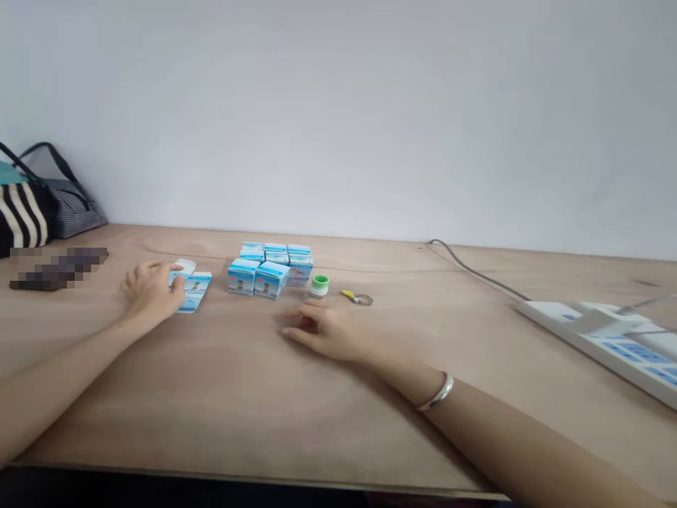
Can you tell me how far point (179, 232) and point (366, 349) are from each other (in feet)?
1.922

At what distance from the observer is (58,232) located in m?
0.353

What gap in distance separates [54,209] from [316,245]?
0.668 metres

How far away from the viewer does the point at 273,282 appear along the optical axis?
355 millimetres

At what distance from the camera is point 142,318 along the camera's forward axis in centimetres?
22.0

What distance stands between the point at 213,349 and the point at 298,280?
0.212 metres

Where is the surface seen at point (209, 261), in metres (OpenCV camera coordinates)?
(-0.269, 0.023, 0.435)

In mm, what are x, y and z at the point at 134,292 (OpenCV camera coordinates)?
(-271, 72, 240)

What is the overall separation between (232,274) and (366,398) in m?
0.260

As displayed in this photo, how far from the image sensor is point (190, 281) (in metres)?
0.359

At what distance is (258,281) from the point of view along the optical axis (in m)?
0.365

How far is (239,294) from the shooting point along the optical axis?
1.226 ft

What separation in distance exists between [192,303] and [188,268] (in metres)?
0.130

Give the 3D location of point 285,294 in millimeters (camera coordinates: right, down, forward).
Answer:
(-93, 99, 411)

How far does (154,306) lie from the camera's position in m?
0.234

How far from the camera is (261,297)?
0.383 metres

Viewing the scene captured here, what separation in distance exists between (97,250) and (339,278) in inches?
21.18

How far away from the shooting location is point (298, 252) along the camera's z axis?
1.446 feet
